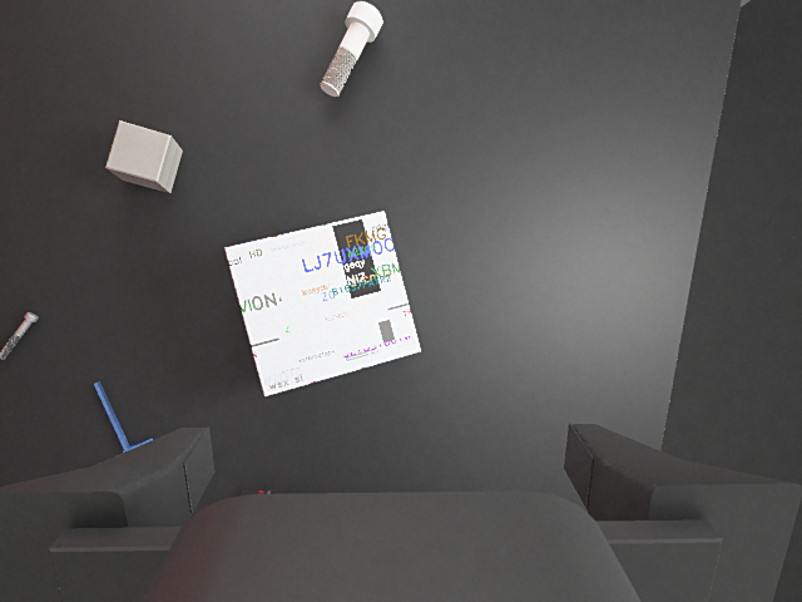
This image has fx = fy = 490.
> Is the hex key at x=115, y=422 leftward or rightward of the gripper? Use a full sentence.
The side of the gripper that the hex key at x=115, y=422 is on is the left.
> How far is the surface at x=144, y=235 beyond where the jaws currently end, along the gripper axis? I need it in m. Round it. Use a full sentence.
In the pointing direction, the distance still to close between the jaws and the surface at x=144, y=235 is 0.32m.
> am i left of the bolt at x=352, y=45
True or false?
false
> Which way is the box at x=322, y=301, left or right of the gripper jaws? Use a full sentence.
With respect to the fingers, the box at x=322, y=301 is located on the left.
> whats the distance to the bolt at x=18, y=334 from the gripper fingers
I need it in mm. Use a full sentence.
From the fingertips, the distance to the bolt at x=18, y=334 comes to 414mm.
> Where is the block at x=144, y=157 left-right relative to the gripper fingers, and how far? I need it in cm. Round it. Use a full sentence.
Laterally, the block at x=144, y=157 lies away from the gripper tips by 20cm to the left.
